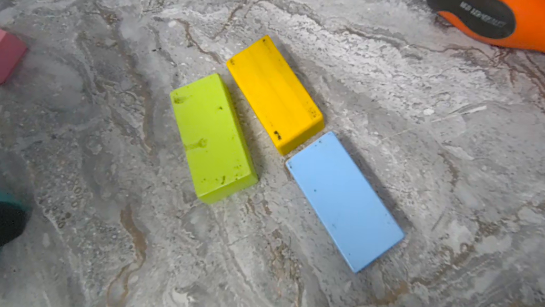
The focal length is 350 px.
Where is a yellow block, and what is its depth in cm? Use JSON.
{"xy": [273, 96], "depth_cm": 18.9}
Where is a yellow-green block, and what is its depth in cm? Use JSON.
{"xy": [213, 136], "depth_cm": 18.3}
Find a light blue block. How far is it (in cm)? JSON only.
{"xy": [344, 199], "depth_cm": 16.7}
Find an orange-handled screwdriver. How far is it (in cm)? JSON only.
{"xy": [533, 19], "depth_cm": 17.5}
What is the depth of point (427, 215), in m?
0.176
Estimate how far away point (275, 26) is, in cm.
21.8
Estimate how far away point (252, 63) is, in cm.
19.6
